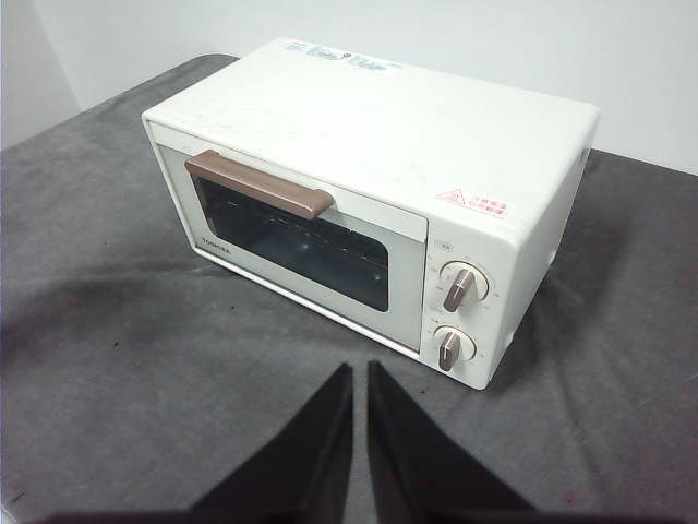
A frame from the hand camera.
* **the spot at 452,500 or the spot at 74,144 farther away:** The spot at 74,144
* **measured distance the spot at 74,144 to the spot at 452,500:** 36.1 inches
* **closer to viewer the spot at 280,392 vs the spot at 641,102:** The spot at 280,392
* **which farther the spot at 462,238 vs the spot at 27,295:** The spot at 27,295
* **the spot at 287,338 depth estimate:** 20.4 inches
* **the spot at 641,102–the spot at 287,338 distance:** 22.4 inches
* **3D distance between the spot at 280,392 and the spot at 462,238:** 9.7 inches
